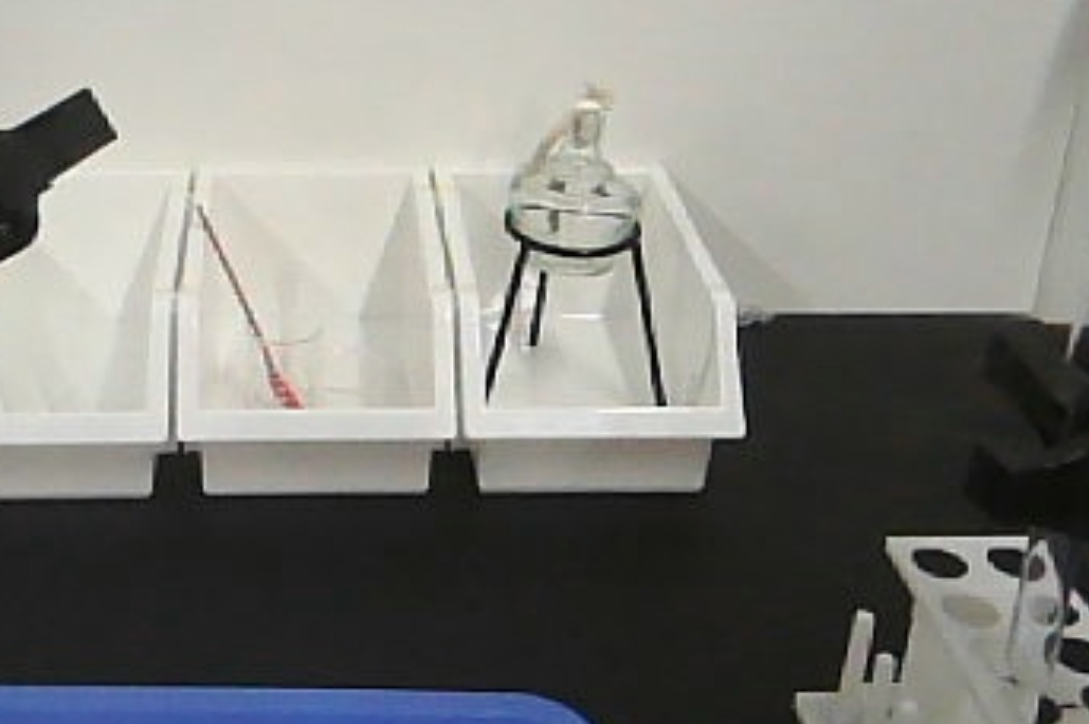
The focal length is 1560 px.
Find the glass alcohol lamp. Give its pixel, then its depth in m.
(576, 214), 0.936 m
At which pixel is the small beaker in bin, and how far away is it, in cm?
(300, 347), 102.0 cm
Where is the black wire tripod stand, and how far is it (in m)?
(630, 249), 0.997 m
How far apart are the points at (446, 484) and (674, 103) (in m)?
0.307
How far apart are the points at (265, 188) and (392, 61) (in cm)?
11.9
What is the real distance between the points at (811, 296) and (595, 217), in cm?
23.3
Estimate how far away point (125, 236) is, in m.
1.040
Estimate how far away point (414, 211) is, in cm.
102.6
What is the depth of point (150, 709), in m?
0.704
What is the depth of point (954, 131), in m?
1.040
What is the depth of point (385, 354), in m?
1.029
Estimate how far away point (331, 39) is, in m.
1.008
